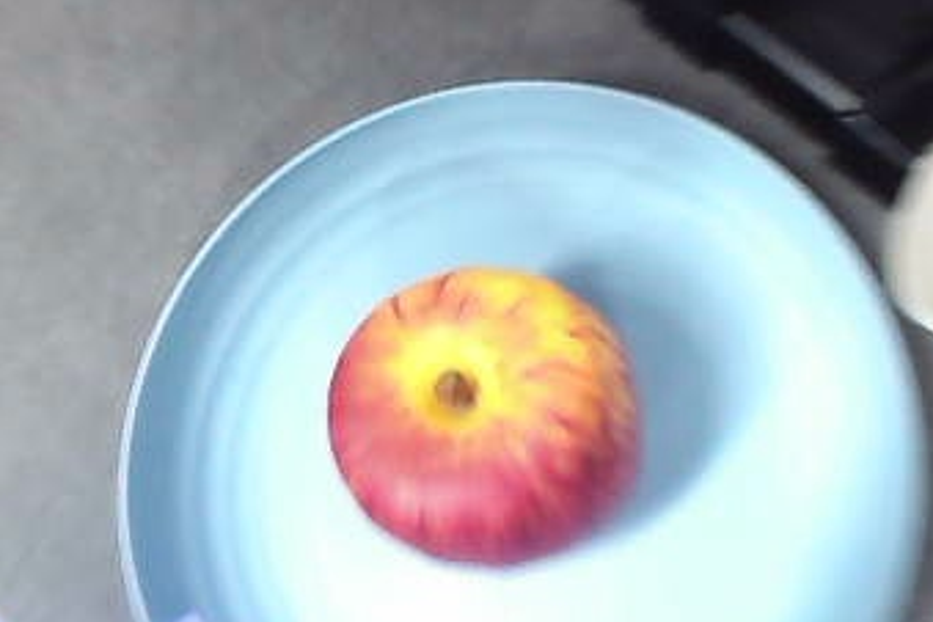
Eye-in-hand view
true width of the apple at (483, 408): 2.6 in
